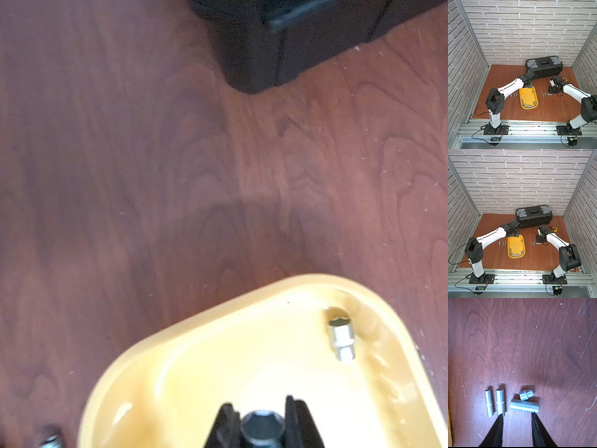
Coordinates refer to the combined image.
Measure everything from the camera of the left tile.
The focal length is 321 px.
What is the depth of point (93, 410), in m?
0.15
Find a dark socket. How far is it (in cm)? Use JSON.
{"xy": [259, 443], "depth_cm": 7.5}
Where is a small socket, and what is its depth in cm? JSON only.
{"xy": [340, 338], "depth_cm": 21.0}
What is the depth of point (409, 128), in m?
0.23
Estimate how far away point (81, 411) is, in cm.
21.2
